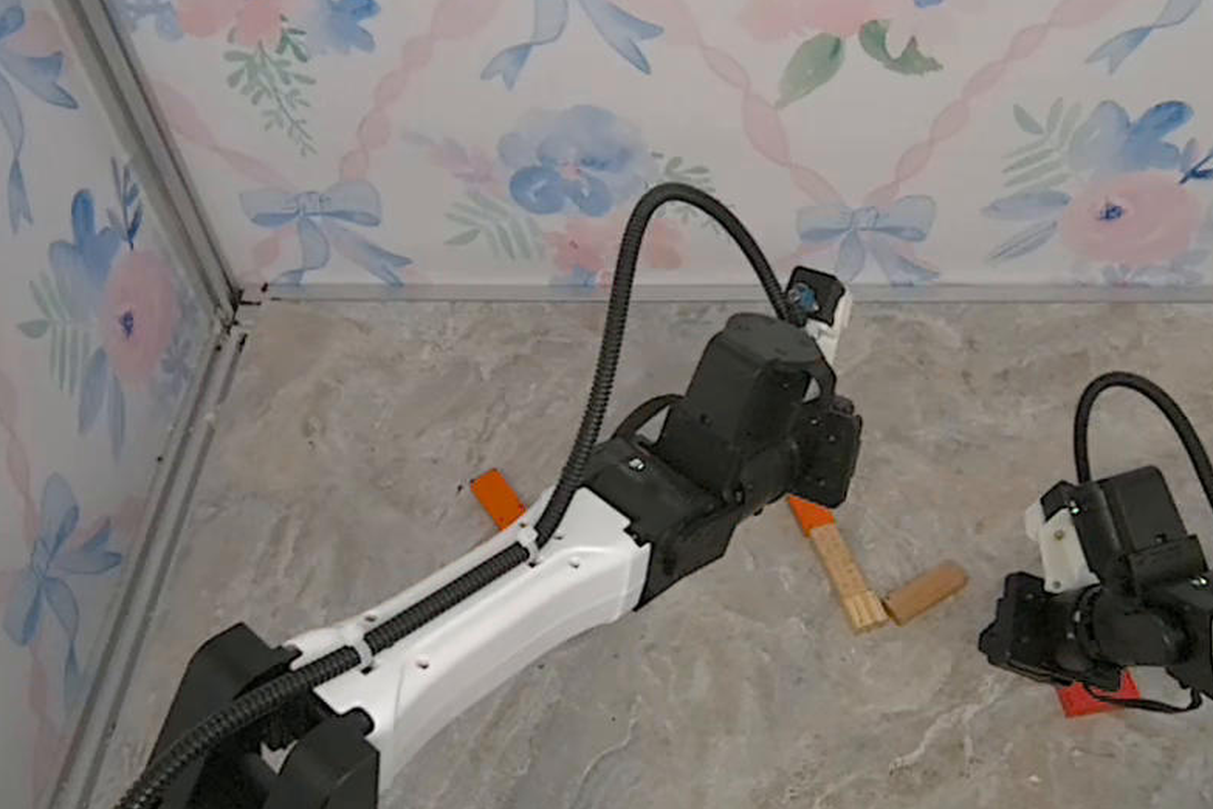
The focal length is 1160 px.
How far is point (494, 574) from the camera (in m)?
0.531
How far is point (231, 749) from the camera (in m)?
0.504
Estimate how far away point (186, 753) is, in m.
0.421
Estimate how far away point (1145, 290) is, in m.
1.275
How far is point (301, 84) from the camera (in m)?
1.072
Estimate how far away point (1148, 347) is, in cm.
119.2
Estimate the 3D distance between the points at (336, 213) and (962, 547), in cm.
71.0
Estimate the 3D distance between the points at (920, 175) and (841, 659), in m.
0.494
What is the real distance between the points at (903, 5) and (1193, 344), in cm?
47.0
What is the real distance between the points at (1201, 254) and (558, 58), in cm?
70.7
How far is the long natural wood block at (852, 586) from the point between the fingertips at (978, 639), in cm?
12.5
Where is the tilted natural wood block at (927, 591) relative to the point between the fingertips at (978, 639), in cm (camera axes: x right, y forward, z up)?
-2.5, 8.3, 2.6
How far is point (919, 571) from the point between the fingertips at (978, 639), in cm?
11.2
